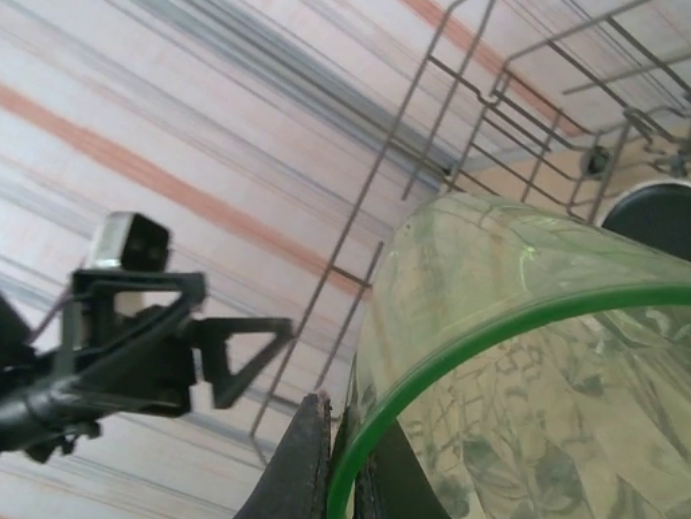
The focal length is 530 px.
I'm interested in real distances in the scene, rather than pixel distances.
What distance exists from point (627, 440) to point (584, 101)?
523mm

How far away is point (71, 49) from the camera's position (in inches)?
28.48

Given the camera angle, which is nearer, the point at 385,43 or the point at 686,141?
the point at 686,141

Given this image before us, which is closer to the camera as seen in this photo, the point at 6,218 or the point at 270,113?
the point at 6,218

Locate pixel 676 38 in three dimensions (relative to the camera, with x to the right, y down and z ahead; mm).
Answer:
(291, -194, 460)

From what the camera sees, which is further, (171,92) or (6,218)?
(171,92)

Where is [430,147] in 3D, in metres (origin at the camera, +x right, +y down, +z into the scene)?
(0.144, -0.190, 0.891)

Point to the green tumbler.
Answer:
(555, 367)

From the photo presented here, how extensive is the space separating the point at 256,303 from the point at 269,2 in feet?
1.450

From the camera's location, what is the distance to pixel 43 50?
71.1cm

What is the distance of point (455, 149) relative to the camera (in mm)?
873

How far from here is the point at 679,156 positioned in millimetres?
443

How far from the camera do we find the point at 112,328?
29.4 centimetres

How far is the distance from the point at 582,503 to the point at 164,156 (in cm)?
76.1

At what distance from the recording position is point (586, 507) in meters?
0.119

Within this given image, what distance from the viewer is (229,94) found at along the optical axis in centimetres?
80.7

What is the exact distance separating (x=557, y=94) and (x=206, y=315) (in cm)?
57.1

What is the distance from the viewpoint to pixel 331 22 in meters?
0.690
